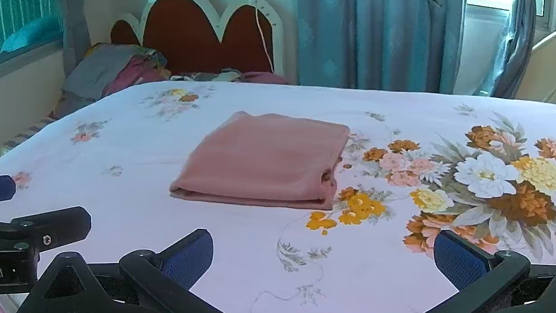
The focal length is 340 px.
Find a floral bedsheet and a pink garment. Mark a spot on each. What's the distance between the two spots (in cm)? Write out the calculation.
Floral bedsheet: at (548, 182), depth ≈ 49.4 cm
Pink garment: at (268, 160), depth ≈ 52.7 cm
Offset across the image ≈ 48.5 cm
Depth offset = 52.7 - 49.4 = 3.3 cm
Total distance = √(offset across the image² + depth offset²) = √(48.5² + 3.3²) = 48.6 cm
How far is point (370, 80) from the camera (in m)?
1.69
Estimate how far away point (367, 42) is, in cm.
159.6
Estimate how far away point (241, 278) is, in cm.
34.4
